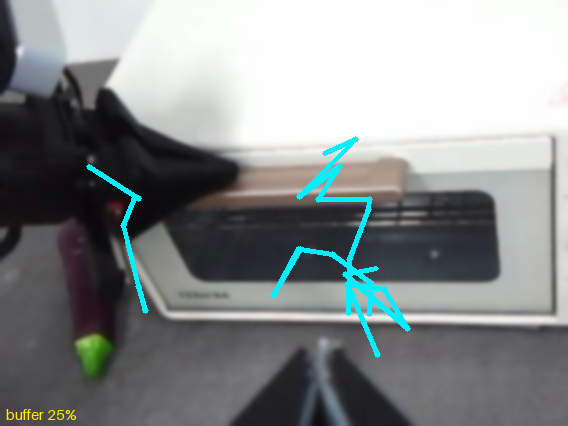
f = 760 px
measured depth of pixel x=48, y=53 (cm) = 35.2
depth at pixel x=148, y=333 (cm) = 63.1
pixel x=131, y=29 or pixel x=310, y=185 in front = pixel x=310, y=185
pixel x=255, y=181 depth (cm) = 44.7
